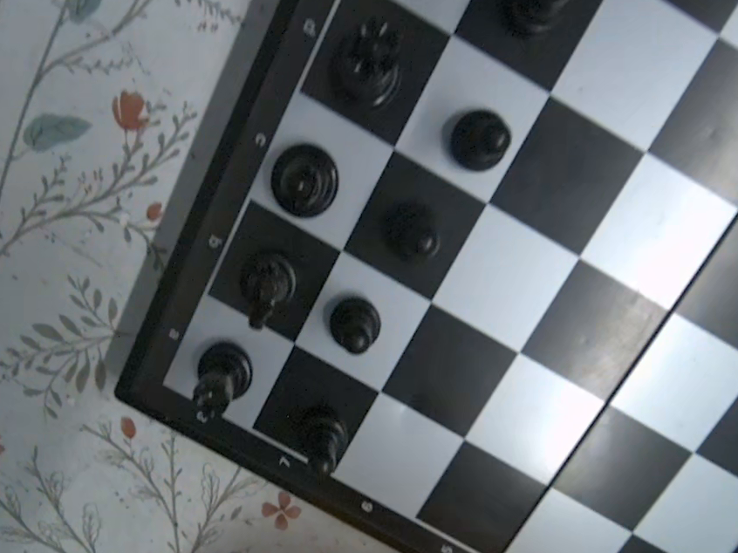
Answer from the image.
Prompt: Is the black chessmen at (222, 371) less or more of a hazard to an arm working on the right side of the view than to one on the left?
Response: Less.

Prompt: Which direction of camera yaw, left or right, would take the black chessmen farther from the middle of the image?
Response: Right.

